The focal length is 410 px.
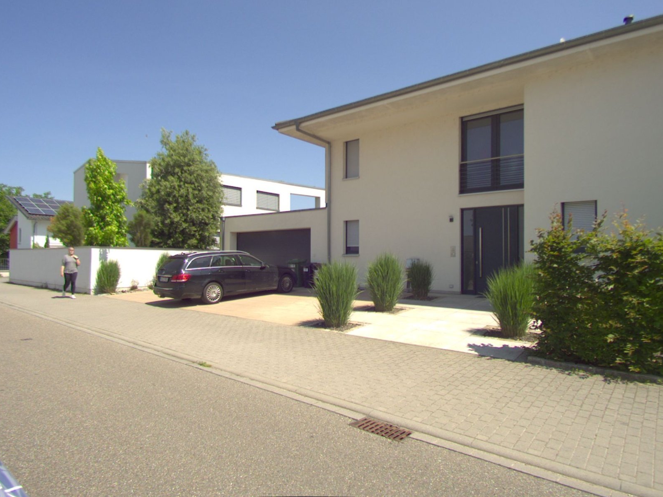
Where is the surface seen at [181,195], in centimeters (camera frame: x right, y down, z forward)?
(-670, -228, 1810)

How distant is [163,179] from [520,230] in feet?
48.7

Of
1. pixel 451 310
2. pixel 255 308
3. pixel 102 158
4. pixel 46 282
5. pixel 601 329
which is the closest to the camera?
pixel 601 329

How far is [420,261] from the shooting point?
521 inches

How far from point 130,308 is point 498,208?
10733 millimetres

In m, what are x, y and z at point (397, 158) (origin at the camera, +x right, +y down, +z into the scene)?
(2.17, -2.89, 13.82)

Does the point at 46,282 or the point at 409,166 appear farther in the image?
the point at 46,282

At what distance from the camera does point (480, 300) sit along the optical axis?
35.9 ft

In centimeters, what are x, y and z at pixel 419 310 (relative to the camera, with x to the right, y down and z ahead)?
(205, 141, 987)

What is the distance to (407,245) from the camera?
44.4 feet

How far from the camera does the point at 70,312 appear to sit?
1066 centimetres

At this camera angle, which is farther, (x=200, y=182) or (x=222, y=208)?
(x=222, y=208)

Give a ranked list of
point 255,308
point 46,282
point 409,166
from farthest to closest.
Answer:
point 46,282 → point 409,166 → point 255,308

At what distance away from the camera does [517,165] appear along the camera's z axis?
11.9 metres

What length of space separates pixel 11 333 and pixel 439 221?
36.4 feet

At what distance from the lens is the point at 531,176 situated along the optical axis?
10.4m

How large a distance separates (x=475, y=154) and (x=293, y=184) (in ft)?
59.7

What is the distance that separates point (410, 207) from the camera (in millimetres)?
13496

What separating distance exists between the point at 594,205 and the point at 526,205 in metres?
1.95

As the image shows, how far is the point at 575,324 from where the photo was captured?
5.86 meters

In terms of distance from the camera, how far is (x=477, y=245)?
40.5 feet

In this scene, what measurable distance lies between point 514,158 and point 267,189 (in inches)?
713

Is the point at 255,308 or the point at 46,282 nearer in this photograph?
the point at 255,308
